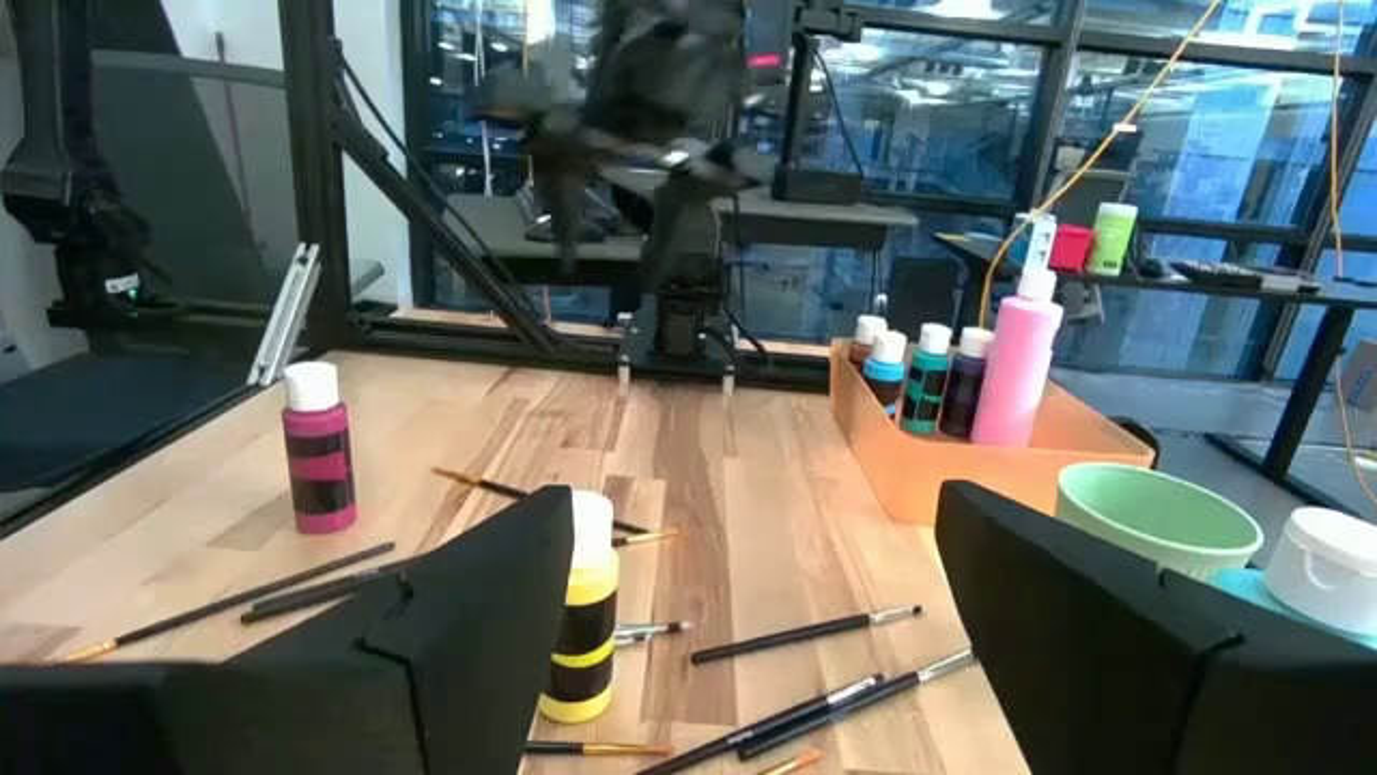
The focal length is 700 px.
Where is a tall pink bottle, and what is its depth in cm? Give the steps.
Pixel: (1029, 315)
Edge pixels: (991, 351), (1049, 365)
Span in pixels = √((1049 − 991)² + (365 − 351)²) = 60 px
Physical span ≈ 4.8 cm
Distance = focal length × physical span ÷ span in pixels = 700 × 4.8 ÷ 60 = 56.0 cm
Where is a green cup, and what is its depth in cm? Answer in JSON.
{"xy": [1130, 504], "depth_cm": 35.1}
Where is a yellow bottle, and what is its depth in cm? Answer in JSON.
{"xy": [575, 696], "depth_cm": 29.7}
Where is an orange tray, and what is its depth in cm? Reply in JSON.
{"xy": [911, 463], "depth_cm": 47.4}
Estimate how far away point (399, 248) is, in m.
2.369
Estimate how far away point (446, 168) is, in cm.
329.5
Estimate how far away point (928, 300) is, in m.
3.227
